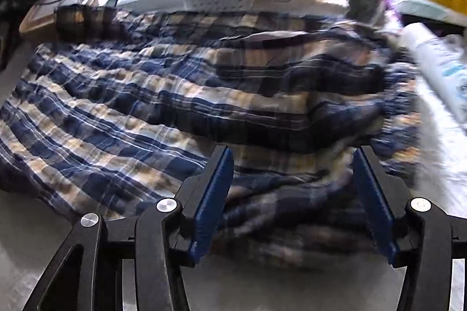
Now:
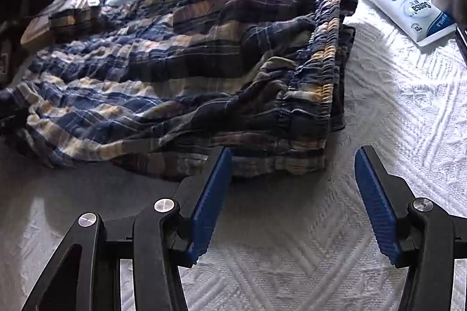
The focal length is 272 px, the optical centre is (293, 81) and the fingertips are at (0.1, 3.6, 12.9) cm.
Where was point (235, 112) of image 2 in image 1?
[323, 209]
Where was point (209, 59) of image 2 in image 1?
[279, 134]
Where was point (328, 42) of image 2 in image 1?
[410, 141]
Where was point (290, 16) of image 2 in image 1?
[361, 90]
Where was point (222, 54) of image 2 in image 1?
[293, 130]
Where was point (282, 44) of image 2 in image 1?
[359, 132]
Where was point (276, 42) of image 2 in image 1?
[355, 130]
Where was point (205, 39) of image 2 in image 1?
[272, 109]
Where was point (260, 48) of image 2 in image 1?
[336, 132]
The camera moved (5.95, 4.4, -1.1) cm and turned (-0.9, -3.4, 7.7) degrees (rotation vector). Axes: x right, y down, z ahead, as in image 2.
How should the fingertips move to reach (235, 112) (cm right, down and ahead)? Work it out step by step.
Match in image 1: (323, 209)
Lens distortion: significant, but it mostly cancels in the depth
Corrected for the turn = (323, 209) rotated by (0.9, 3.4, -7.7) degrees = (356, 199)
Shift in x = 356 - 235 = 121 px
Pixels from centre = 356 - 293 = 63 px
Depth = (focal length × move right - pixels from centre × move ahead) / shift = (272 × 5.95 - 63 × (-1.1)) / 121 = (1618.4 - (-69.3)) / 121 = 1687.7 / 121 = 13.9 cm
Right of the camera = (x - centre x) × depth / focal length = (235 - 293) × 13.9 / 272 = -3.0 cm
Down from the camera = (y - centre y) × depth / focal length = (112 - 81) × 13.9 / 272 = 1.6 cm
From the fingertips = (right, down, depth) - fingertips = (-3.0, 1.6, 13.9) - (0.1, 3.6, 12.9) = (-3.1, -2.0, 1.0) cm
Would closing now pinch that exact spot? no
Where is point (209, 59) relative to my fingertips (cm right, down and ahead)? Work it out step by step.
Match in image 1: (279, 134)
Lens distortion: small
Corrected for the turn = (279, 134) rotated by (0.9, 3.4, -7.7) degrees = (302, 130)
Shift in x = 302 - 209 = 93 px
Pixels from centre = 302 - 293 = 9 px
Depth = (focal length × move right - pixels from centre × move ahead) / shift = (272 × 5.95 - 9 × (-1.1)) / 93 = (1618.4 - (-9.9)) / 93 = 1628.3 / 93 = 17.5 cm
Right of the camera ≈ -5.6 cm
Down from the camera ≈ -1.5 cm
From the fingertips = (right, down, depth) - fingertips = (-5.6, -1.5, 17.5) - (0.1, 3.6, 12.9) = (-5.7, -5.1, 4.6) cm
Would closing now pinch that exact spot? no
